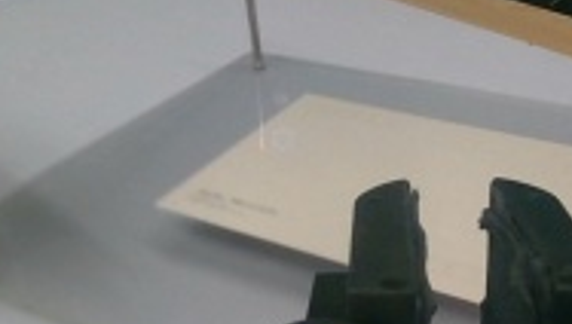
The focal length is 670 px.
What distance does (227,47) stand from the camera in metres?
0.483

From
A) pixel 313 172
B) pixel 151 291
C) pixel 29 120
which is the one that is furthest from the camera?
pixel 29 120

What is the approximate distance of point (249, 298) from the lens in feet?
0.902

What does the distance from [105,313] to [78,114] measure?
0.177 m

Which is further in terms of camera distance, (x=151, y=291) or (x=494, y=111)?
(x=494, y=111)

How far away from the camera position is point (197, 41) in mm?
495

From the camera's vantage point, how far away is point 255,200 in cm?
32.0

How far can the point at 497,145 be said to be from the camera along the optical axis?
338mm

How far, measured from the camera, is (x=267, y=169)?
0.341 meters

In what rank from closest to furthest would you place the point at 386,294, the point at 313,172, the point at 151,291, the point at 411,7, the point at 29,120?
the point at 386,294 → the point at 151,291 → the point at 313,172 → the point at 29,120 → the point at 411,7

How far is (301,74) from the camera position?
436 mm

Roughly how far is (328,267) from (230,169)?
0.282ft

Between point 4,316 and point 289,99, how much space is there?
196 millimetres

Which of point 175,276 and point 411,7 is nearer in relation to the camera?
point 175,276

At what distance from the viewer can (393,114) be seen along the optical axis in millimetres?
378

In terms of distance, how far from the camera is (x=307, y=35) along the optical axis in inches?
19.13

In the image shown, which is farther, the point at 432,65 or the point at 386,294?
the point at 432,65

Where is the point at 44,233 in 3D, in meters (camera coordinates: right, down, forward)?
(-0.111, 0.034, 0.330)

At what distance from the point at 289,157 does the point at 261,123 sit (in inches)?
1.90

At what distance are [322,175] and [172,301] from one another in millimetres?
96

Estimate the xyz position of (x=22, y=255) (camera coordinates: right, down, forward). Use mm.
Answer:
(-116, 43, 319)

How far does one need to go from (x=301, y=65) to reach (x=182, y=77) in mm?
78

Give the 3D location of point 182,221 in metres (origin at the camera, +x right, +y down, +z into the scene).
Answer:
(-0.047, 0.028, 0.324)
